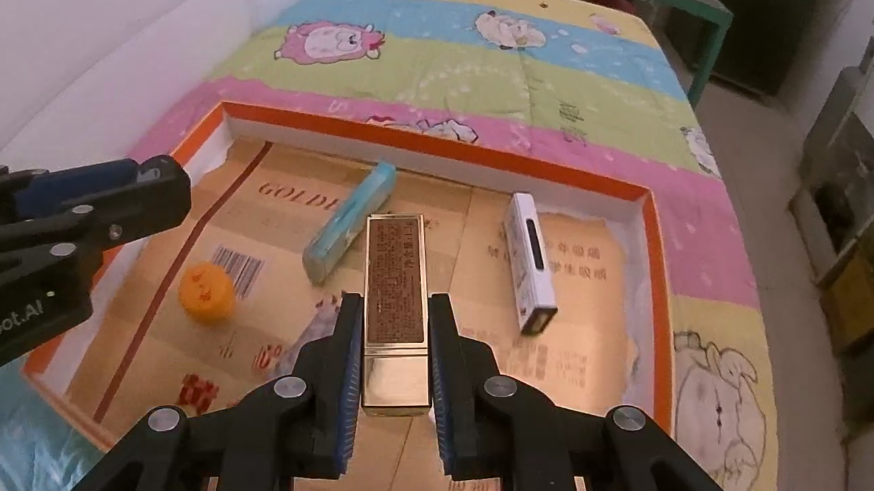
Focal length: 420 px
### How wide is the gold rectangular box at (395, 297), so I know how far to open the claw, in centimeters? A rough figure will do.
2 cm

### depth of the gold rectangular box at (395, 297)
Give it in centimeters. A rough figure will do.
11 cm

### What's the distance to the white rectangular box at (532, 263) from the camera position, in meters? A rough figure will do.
0.19 m

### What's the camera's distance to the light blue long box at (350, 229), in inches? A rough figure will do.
8 in

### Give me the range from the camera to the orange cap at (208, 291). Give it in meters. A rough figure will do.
0.19 m

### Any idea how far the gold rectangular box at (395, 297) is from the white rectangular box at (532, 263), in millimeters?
104 mm

